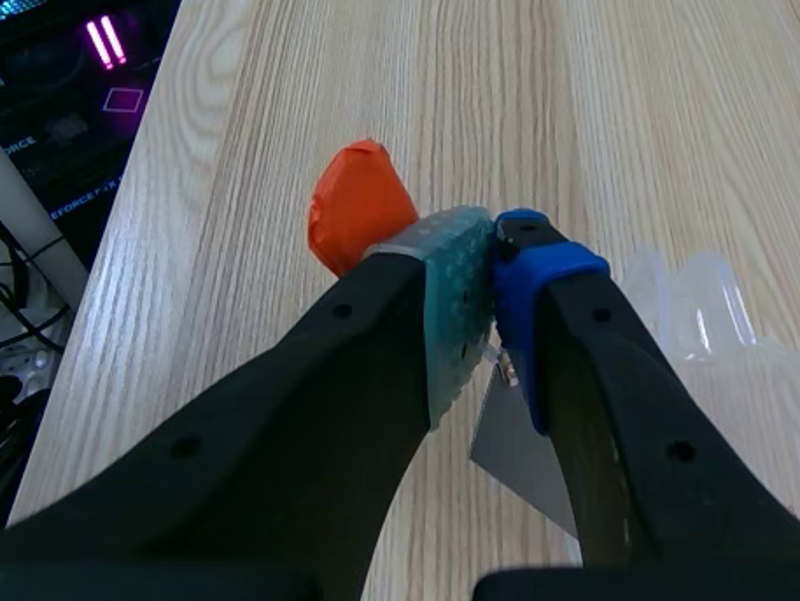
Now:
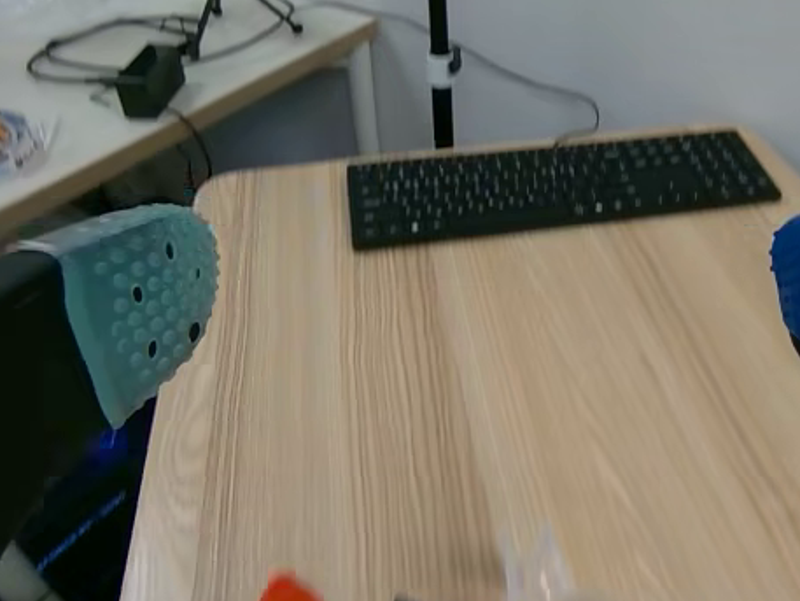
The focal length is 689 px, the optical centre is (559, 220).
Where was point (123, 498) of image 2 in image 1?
hidden
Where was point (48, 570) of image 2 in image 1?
[60, 221]
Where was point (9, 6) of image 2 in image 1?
out of view
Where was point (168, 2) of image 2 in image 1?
out of view
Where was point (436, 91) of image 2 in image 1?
out of view
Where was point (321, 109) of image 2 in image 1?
out of view
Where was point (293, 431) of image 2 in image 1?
[349, 83]
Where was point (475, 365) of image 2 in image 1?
[590, 64]
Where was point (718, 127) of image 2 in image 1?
out of view
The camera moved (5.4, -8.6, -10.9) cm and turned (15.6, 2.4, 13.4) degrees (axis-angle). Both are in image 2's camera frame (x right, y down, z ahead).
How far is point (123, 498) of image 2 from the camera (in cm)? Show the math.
Match in image 1: hidden, so can't triangulate
Estimated depth ≈ 82.8 cm
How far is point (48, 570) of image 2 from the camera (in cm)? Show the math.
Match in image 1: (60, 221)
Lens distortion: too large to triangulate
Estimated depth ≈ 74.6 cm
